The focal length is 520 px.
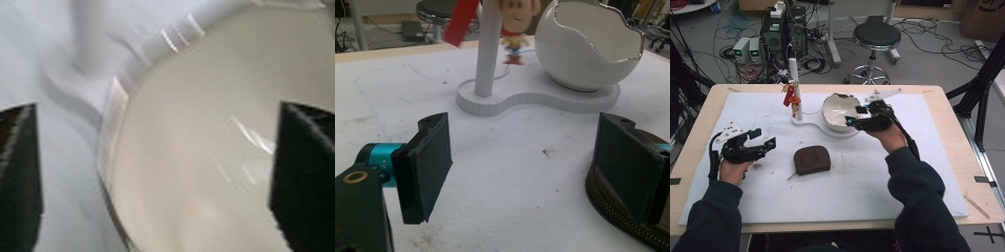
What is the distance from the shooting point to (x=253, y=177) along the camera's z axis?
0.230 m

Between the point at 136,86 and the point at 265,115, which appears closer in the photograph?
the point at 136,86

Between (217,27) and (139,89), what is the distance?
0.042m

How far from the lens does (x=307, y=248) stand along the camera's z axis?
0.097 metres

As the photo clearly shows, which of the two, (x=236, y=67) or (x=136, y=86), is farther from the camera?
(x=236, y=67)

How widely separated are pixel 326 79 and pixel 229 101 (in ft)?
0.125

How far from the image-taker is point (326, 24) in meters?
0.200

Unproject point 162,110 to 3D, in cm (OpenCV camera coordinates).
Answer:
(-0.2, -0.6, 20.6)

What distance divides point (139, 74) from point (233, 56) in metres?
0.042

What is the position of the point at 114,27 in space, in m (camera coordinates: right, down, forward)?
(-0.036, -0.067, 0.360)

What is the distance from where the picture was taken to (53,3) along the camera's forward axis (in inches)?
14.80

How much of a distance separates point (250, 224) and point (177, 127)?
56mm

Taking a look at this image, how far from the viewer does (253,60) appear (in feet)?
0.709

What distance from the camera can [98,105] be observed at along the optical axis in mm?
290

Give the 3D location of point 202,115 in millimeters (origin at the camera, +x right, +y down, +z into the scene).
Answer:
(14, -4, 217)

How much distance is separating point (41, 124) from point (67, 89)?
0.084ft

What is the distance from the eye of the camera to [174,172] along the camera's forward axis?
8.45 inches

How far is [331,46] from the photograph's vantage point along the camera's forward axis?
0.664ft

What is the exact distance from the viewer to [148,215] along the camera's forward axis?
201 millimetres

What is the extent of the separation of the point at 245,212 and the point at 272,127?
3.9 cm
